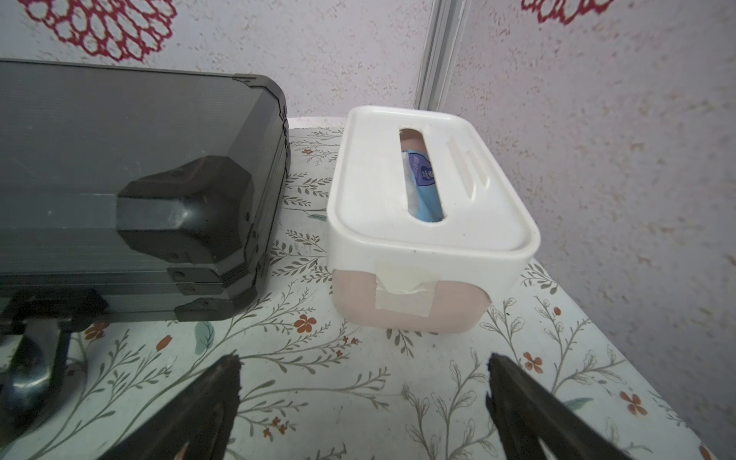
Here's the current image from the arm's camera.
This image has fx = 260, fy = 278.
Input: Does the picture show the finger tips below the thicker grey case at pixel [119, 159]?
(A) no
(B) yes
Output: B
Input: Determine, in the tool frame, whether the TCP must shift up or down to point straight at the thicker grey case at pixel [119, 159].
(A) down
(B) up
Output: B
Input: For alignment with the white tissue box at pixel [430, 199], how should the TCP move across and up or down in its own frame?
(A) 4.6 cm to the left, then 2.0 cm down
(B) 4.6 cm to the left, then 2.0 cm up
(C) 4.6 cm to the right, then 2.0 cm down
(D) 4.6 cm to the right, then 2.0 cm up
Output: D
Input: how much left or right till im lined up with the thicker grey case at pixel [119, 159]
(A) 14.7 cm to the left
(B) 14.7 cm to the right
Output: A
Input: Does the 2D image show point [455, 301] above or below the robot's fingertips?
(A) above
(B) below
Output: A
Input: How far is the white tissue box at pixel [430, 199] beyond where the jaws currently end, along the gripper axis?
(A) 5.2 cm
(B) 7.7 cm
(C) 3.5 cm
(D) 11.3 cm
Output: D
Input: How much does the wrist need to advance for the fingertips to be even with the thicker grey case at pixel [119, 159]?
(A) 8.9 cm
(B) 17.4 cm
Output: A
